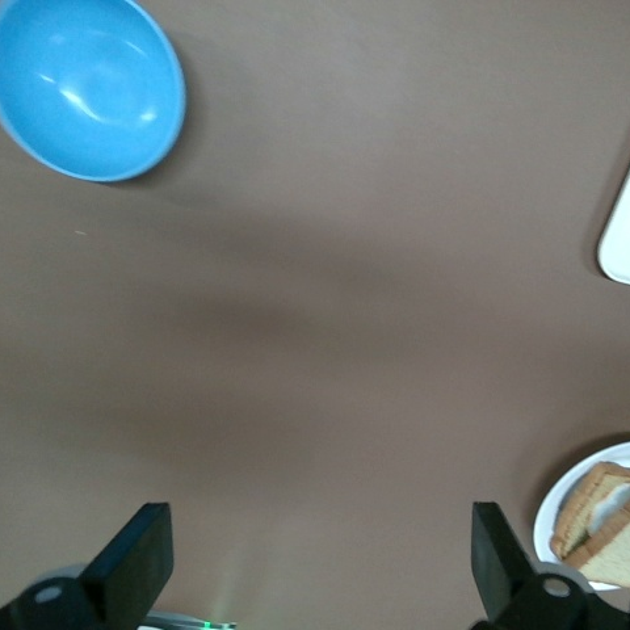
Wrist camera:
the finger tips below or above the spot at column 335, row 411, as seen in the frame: Below
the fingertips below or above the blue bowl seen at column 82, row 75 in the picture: Below
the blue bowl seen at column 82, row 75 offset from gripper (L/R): 20.3 centimeters to the left
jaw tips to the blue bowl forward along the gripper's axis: 24.8 centimeters
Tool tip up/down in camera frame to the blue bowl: Up
